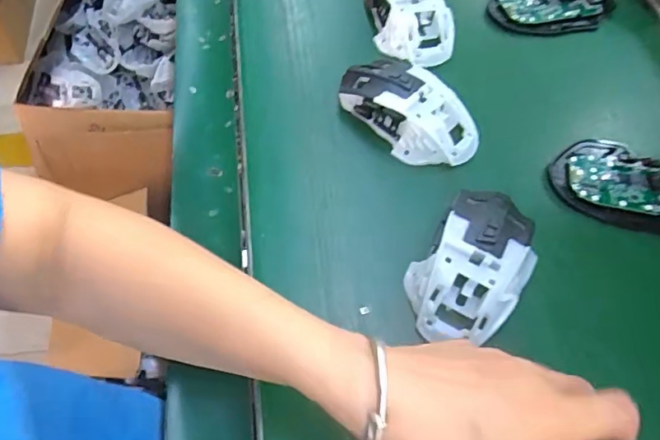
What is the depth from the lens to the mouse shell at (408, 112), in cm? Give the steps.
Edges: (359, 65), (465, 163)
Real span parallel to the image plane ≈ 11.3 cm
Span in pixels = √((465 - 359)² + (163 - 65)²) = 144 px
Focal length ≈ 520 px
Depth = focal length × real span / span in pixels = 520 × 11.3 / 144 = 40.8 cm
